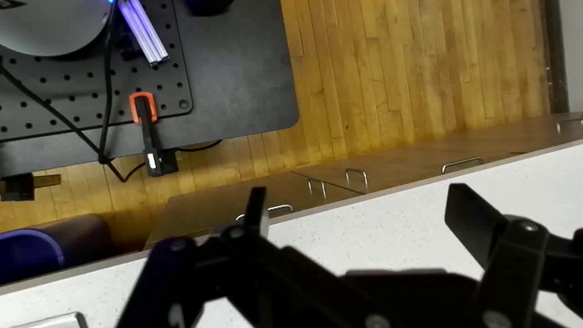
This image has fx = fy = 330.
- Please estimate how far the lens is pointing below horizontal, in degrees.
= 76
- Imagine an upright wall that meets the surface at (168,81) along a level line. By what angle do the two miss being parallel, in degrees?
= 89
